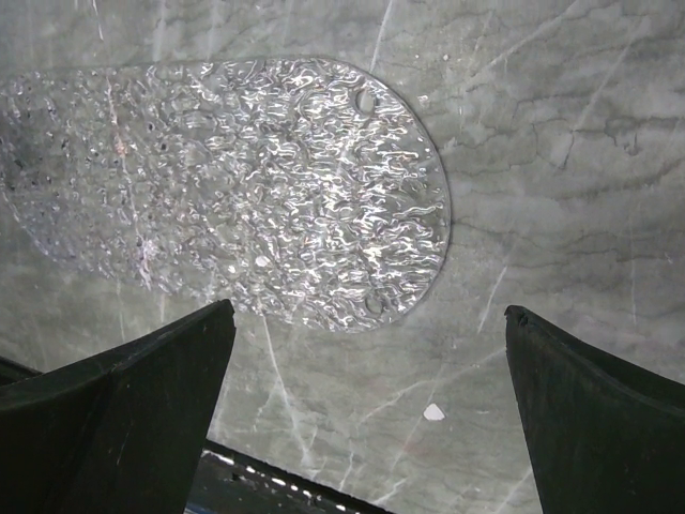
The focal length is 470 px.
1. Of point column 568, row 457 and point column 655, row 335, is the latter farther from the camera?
Yep
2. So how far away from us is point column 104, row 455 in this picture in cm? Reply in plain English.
I'd say 8.7 cm.
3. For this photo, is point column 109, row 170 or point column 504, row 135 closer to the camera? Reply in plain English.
Point column 504, row 135, I think.
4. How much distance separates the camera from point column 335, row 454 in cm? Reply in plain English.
Roughly 25.2 cm from the viewpoint.
